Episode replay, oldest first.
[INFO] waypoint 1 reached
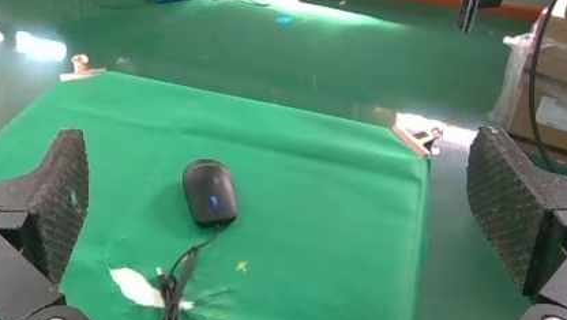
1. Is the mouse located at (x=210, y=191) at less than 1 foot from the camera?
no
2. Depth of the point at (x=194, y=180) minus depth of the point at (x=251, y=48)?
-7.7 feet
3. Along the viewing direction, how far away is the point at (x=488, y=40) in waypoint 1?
11.0 feet
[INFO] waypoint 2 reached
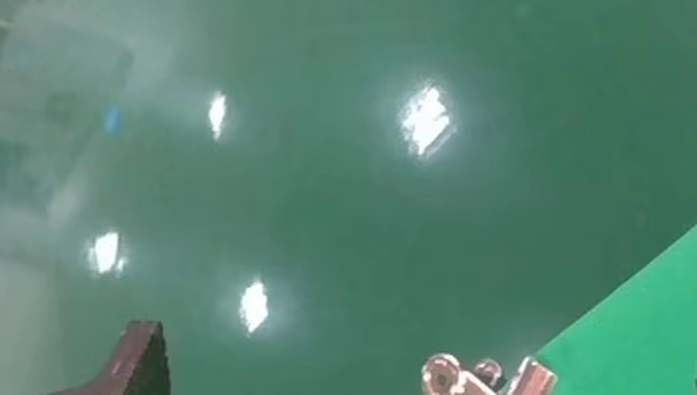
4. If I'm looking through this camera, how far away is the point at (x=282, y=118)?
2.0 feet
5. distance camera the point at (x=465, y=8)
1.6 feet
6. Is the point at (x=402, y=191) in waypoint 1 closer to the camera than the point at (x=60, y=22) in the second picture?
yes
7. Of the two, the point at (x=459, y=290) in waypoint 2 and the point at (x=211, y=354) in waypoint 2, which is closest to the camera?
the point at (x=459, y=290) in waypoint 2
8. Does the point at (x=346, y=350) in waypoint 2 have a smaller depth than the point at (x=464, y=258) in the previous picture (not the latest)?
yes
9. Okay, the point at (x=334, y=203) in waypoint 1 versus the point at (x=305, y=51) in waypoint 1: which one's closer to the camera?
the point at (x=334, y=203) in waypoint 1
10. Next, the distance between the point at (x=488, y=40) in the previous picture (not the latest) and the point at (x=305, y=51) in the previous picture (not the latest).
3.5 feet
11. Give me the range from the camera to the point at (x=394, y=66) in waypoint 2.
1.7 feet
